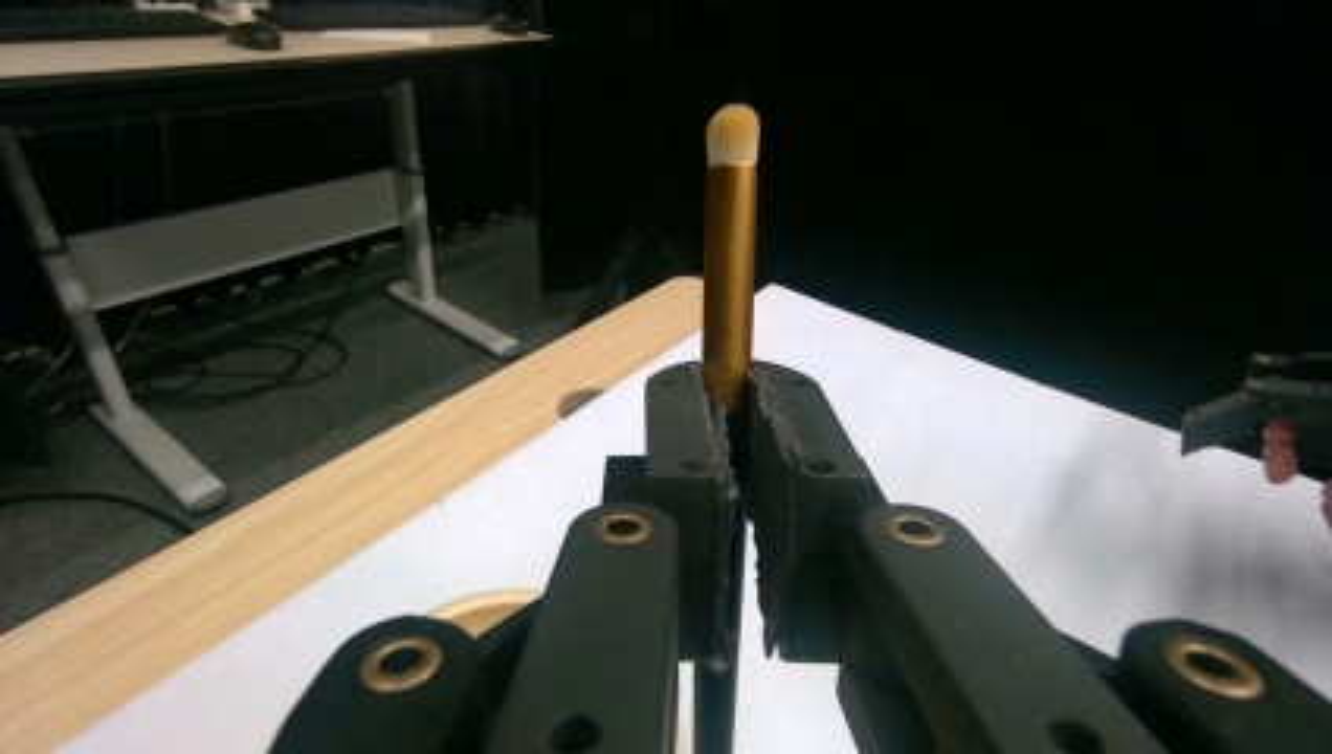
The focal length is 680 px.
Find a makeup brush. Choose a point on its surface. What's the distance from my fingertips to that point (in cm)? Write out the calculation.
Where the fingertips would meet: pixel (724, 422), depth: about 11.4 cm
Makeup brush: pixel (733, 130), depth: about 8.7 cm
Forward = object depth - fingertip depth = 8.7 - 11.4 = -2.7 cm
Right of the fingertips: about -0.1 cm
Down from the fingertips: about -3.9 cm
Total distance = sqrt(forward^2 + right^2 + down^2) = sqrt((-2.7)^2 + (-0.1)^2 + (-3.9)^2) = 4.7 cm
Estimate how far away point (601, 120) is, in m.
1.557
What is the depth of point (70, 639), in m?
0.328
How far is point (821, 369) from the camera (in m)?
0.553
